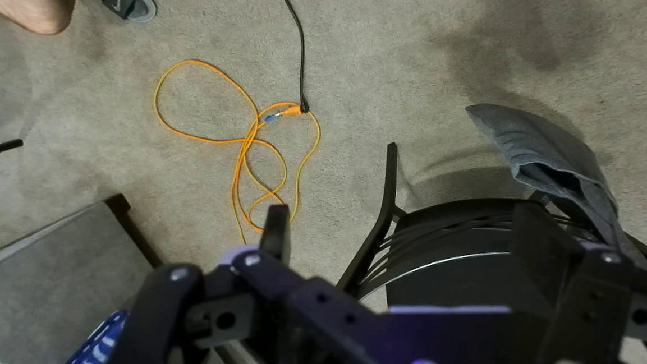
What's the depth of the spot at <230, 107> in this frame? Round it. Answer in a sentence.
The distance between the lens and the spot at <230, 107> is 144 centimeters.
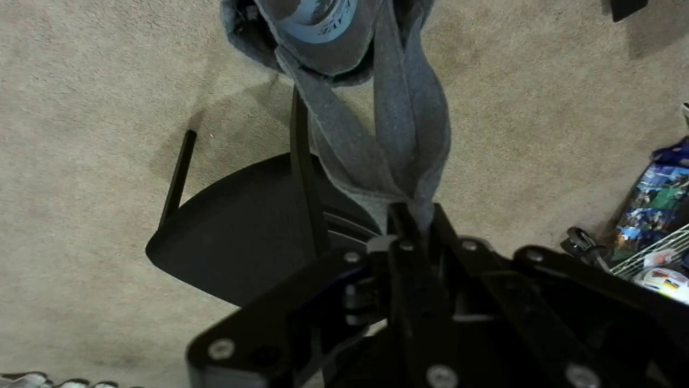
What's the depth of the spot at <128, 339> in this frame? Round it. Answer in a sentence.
The distance between the lens and the spot at <128, 339> is 191 centimeters.
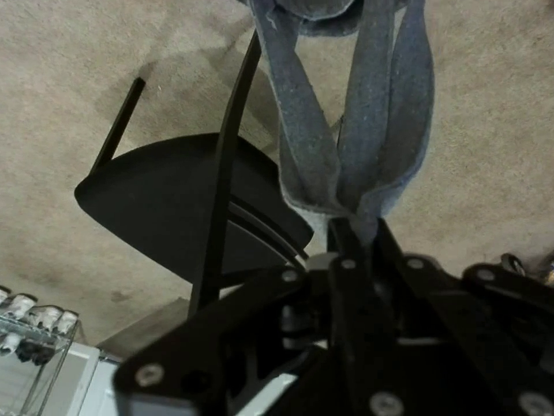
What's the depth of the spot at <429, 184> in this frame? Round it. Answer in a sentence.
The distance between the lens and the spot at <429, 184> is 144 centimeters.
